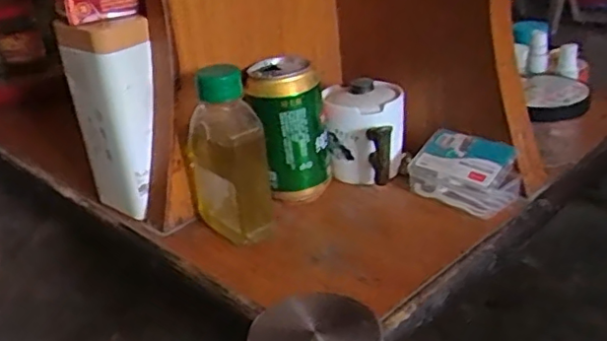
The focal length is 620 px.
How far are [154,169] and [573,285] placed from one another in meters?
0.407

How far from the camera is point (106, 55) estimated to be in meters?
0.462

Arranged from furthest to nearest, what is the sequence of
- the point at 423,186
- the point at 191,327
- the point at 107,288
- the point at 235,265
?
the point at 107,288, the point at 191,327, the point at 423,186, the point at 235,265

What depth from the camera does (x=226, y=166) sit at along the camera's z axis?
450mm

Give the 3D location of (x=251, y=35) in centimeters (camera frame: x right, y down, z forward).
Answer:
(-4.2, -10.8, 49.5)

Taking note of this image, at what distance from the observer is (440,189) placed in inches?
20.16

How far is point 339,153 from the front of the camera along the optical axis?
0.544m

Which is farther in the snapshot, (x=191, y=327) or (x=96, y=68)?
(x=191, y=327)

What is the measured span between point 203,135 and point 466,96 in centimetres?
26.4

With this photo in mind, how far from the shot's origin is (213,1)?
18.52 inches

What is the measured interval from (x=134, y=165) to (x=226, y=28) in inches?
5.39

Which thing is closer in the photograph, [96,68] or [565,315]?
[96,68]

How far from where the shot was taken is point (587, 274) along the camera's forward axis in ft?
1.955

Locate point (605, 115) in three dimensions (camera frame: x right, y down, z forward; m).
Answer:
(0.304, -0.055, 0.619)

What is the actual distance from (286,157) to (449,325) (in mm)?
218

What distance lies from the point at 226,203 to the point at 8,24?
62.1cm

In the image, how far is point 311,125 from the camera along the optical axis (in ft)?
1.649

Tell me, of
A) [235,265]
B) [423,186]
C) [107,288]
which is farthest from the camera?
[107,288]

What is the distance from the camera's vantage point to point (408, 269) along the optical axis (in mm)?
428

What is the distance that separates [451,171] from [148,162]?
9.86 inches

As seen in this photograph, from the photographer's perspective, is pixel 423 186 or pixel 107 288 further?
pixel 107 288

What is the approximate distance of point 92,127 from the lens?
509mm

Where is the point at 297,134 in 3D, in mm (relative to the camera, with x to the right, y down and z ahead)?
(-5, -29, 500)
